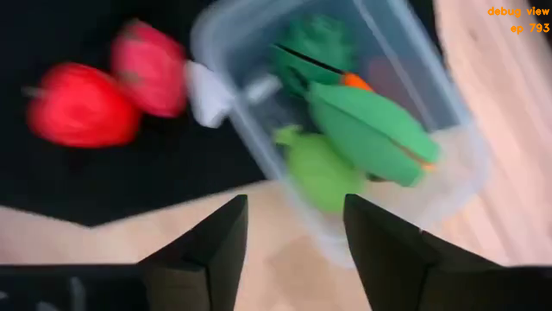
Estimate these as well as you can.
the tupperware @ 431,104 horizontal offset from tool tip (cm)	right 9.9
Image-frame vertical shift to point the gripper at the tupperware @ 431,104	up
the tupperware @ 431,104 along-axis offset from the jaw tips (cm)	9.8
